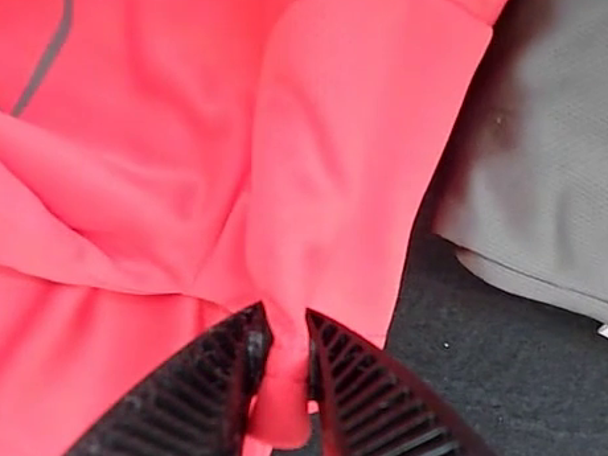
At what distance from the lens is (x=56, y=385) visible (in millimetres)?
168

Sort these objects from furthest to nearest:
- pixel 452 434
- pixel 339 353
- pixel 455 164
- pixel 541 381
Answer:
pixel 541 381, pixel 455 164, pixel 339 353, pixel 452 434

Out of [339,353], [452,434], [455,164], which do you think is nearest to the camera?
[452,434]

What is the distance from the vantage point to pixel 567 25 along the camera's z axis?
5.72 inches

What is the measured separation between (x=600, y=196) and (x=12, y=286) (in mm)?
155

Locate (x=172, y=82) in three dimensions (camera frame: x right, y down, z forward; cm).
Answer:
(-3.4, -3.7, 15.3)

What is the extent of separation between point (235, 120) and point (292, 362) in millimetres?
65

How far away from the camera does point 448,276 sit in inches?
7.37

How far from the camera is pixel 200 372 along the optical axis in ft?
0.354

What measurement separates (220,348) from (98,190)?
0.063 meters

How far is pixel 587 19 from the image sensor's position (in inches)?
5.70

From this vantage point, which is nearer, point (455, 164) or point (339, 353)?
point (339, 353)

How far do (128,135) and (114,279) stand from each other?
39mm

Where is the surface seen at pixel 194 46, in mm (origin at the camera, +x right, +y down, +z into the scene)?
(-28, -46, 152)

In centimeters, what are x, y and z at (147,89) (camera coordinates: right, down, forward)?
(-4.0, -3.6, 15.5)

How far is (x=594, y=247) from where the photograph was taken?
152 millimetres

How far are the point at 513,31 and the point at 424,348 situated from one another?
100 mm

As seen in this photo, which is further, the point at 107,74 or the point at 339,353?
the point at 107,74

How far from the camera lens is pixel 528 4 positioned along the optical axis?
150 millimetres

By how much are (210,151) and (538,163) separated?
0.082 m

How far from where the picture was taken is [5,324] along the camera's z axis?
16.6cm

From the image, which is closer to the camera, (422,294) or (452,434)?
(452,434)

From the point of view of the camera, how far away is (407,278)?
0.187 m
